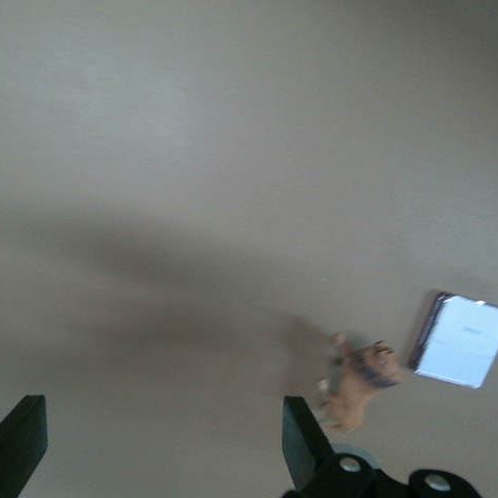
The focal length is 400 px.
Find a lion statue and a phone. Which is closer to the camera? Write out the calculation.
Lion statue: pixel (359, 382), depth ≈ 34.3 cm
Phone: pixel (465, 340), depth ≈ 39.1 cm
Compare the depths: 34.3 < 39.1
Closer to the camera: lion statue
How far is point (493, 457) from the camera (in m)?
0.448
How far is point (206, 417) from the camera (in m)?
0.392
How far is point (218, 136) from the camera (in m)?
0.337
